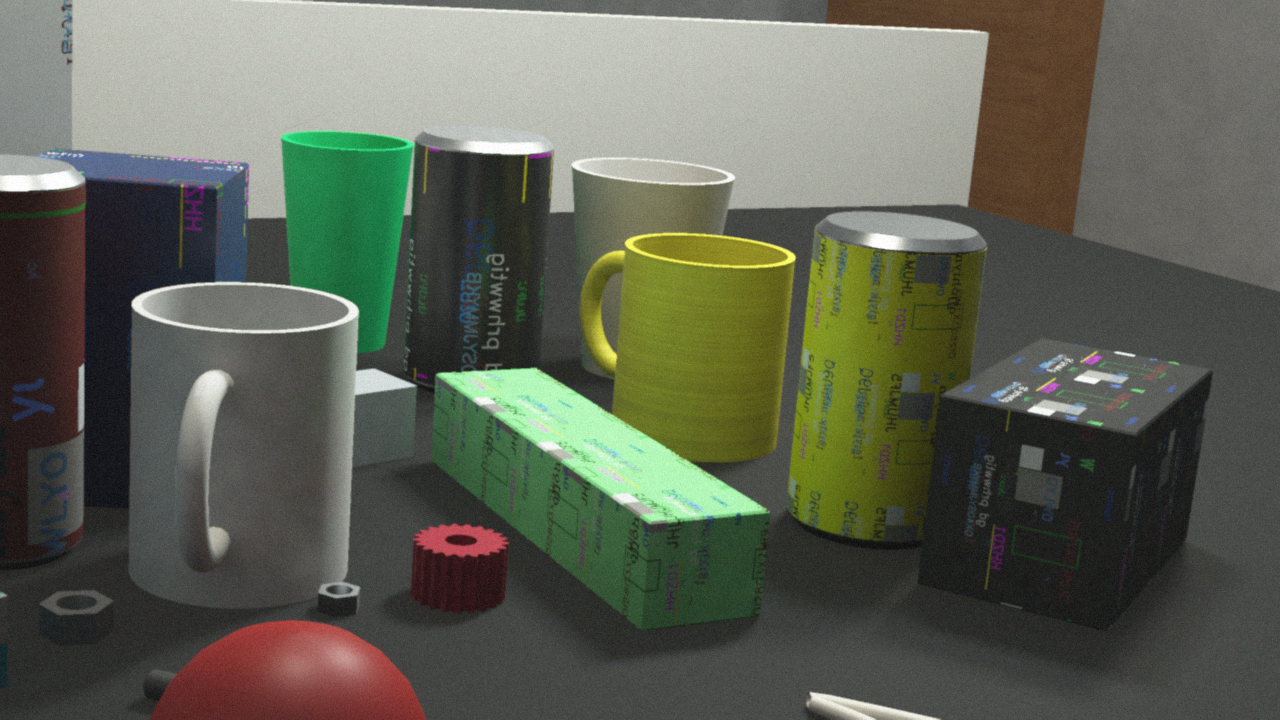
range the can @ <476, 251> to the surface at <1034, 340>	398 mm
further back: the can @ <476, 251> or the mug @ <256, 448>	the can
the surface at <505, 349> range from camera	870 mm
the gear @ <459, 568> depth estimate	611 mm
